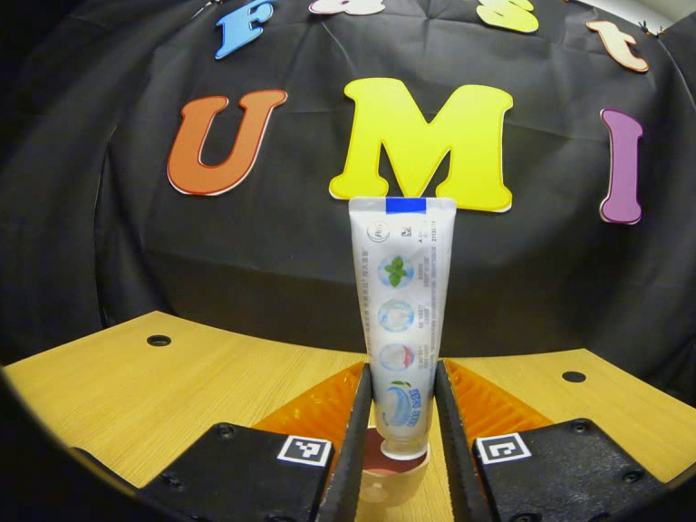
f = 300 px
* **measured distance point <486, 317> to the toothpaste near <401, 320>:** 45.3 cm
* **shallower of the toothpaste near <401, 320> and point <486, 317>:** the toothpaste near <401, 320>
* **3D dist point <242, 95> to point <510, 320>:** 78.0 cm
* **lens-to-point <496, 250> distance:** 45.7 cm
